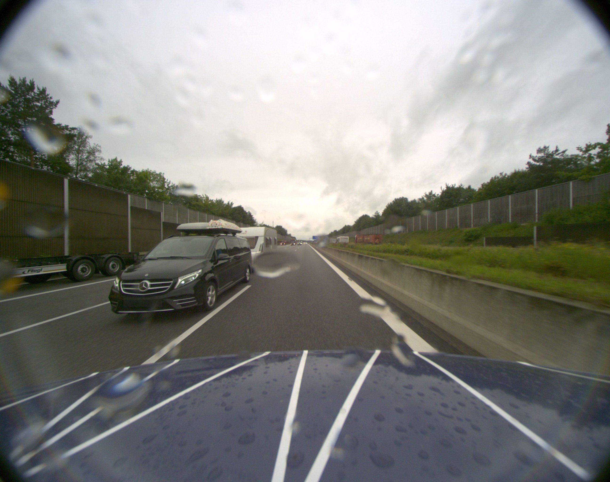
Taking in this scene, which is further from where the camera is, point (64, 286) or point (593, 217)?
point (593, 217)

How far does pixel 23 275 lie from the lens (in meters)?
8.12

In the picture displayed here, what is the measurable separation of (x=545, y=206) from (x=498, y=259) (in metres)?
39.5

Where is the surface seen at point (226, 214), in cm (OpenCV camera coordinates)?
(-2617, -948, 7069)

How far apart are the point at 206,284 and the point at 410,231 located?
239ft

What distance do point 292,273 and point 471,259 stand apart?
305 inches

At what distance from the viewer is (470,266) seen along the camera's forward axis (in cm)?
551

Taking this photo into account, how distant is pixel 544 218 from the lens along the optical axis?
28.7 metres

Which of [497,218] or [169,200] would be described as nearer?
[497,218]

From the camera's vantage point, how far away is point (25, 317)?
542 cm

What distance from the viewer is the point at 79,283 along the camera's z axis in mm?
10539

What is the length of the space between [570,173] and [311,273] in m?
42.0

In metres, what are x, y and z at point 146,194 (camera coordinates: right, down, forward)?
(-26.39, -8.07, 35.40)

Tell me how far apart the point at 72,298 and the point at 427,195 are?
7469cm

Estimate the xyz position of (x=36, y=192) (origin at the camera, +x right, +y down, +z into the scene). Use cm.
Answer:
(-1597, -301, 1266)

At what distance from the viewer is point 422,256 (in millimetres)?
7573

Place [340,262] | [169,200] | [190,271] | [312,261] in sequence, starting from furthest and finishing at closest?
[169,200], [312,261], [340,262], [190,271]

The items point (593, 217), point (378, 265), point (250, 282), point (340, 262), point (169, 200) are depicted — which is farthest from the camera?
point (169, 200)

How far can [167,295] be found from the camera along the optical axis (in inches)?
164

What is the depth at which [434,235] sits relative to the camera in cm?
5164

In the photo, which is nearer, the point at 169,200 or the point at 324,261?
the point at 324,261

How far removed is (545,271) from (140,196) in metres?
43.1

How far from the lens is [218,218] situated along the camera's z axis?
61440 mm
